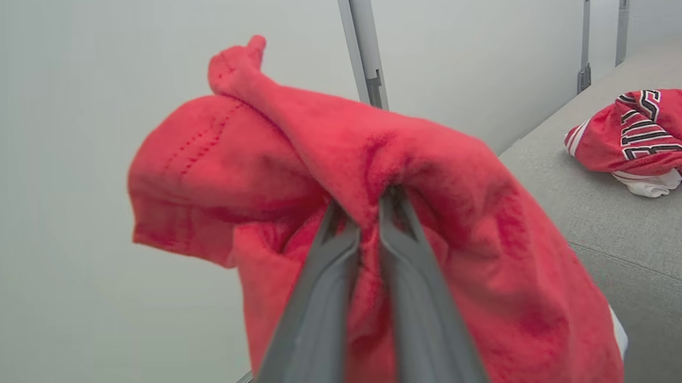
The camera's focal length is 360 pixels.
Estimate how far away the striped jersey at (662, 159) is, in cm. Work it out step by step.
Physical span ~ 13.5 cm
Edge pixels: (654, 198), (677, 89)
Span in the image = sqrt((677 - 654)**2 + (198 - 89)**2) = 111 px
Depth = focal length * physical span / span in the image = 360 * 13.5 / 111 = 43.8 cm
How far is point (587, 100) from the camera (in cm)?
75.6
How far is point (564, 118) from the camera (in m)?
0.701
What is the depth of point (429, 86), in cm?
85.6
